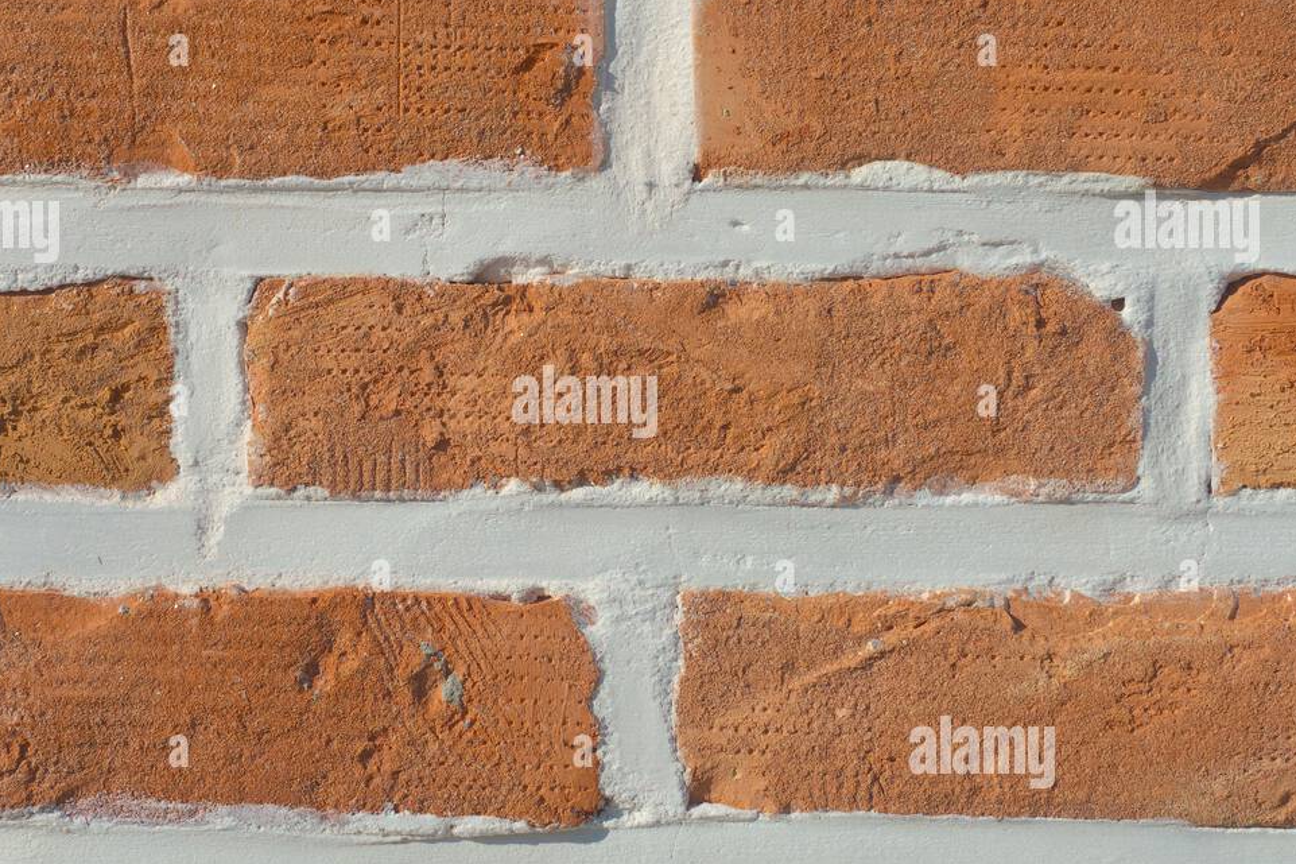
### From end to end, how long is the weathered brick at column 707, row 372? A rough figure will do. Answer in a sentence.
At full length, the weathered brick at column 707, row 372 measures close to 25 cm.

